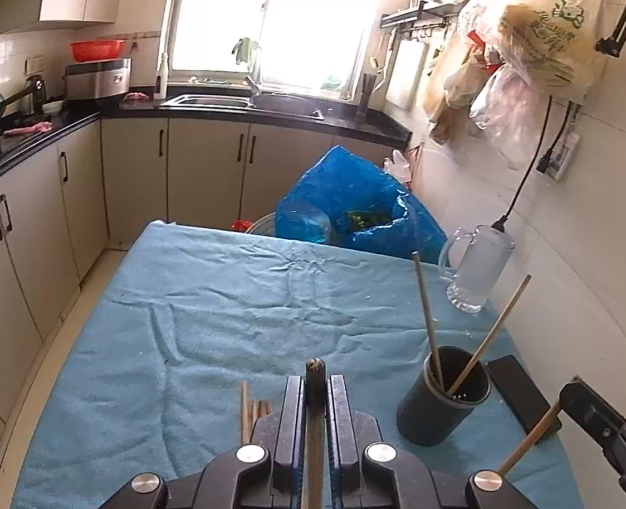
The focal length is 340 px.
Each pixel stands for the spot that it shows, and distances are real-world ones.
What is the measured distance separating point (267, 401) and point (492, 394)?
1.099ft

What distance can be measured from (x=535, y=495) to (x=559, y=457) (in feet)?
0.304

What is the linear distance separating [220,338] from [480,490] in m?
0.412

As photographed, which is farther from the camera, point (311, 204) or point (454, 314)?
point (311, 204)

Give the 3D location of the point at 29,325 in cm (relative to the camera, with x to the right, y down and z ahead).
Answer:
(-105.6, 22.0, 92.6)

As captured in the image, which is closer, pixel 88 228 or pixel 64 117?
pixel 64 117

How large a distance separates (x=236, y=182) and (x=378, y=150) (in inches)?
26.36

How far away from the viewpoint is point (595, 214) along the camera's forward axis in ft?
1.613

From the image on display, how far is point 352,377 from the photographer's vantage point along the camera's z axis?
42.1 cm

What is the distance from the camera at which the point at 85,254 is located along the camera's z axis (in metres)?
1.399

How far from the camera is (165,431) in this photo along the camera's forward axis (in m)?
0.301

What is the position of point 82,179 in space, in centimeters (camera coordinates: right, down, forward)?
(-102.3, -36.6, 125.5)

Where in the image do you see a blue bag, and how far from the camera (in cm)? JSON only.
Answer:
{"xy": [357, 203], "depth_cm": 94.4}

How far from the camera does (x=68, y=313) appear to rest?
49.36 inches

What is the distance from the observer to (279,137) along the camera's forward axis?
1462mm

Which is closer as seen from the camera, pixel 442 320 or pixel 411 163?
pixel 442 320

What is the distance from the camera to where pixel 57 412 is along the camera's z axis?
0.272 meters

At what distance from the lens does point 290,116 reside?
1450 mm

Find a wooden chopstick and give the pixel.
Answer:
[314,488]
